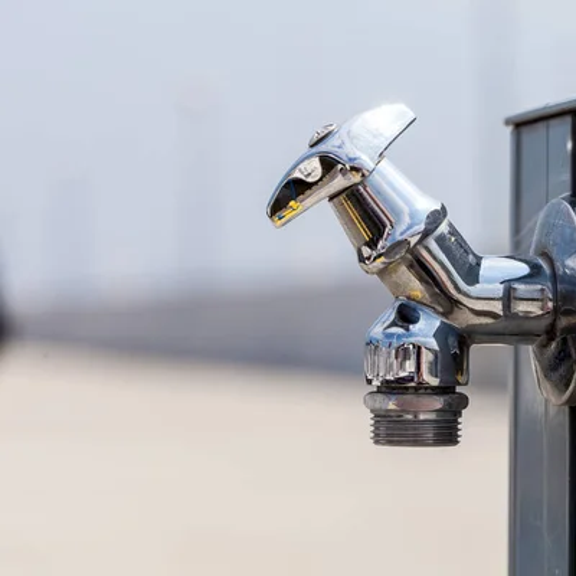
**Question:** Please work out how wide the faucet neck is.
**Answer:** Somewhere near 0.025 meters.

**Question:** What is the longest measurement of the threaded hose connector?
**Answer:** 0.025 meters, roughly.

